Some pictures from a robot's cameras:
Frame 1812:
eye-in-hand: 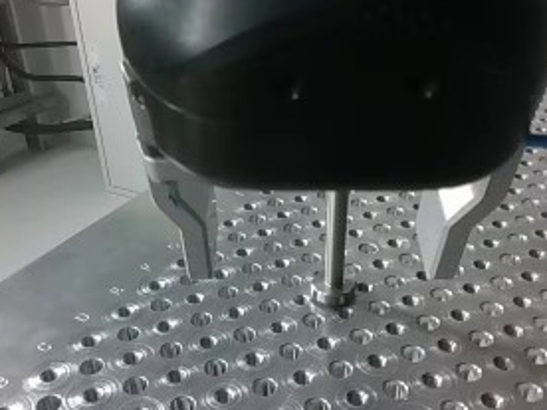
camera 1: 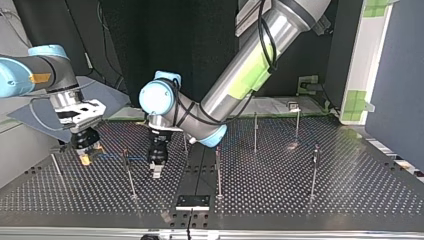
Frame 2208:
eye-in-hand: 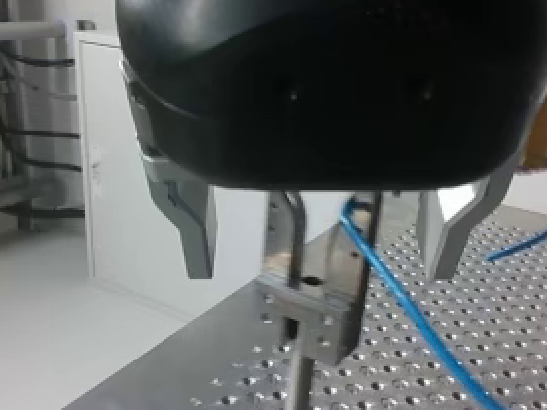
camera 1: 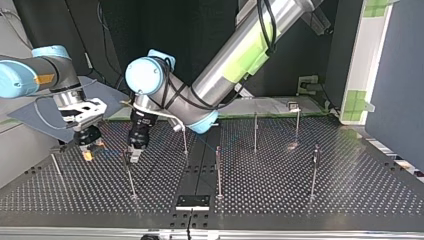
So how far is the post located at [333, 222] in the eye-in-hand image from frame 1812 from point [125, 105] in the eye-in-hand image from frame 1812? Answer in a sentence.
They're about 149.3 centimetres apart.

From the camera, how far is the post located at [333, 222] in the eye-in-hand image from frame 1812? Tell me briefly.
23.4 centimetres or so.

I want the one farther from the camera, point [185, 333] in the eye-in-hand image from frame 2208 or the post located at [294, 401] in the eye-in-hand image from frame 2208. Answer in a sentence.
Point [185, 333] in the eye-in-hand image from frame 2208 lies farther out.

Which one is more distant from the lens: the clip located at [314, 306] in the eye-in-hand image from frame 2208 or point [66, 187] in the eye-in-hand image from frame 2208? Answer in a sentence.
Point [66, 187] in the eye-in-hand image from frame 2208 is deeper.

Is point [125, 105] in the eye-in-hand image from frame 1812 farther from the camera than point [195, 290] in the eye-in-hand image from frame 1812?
Yes.

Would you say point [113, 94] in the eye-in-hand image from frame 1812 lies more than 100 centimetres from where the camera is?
Yes.

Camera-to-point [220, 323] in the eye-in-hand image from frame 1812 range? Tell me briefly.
Looks like 23.7 centimetres.

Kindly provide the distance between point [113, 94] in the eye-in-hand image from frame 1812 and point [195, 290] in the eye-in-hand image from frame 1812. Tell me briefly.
Roughly 147.7 centimetres.

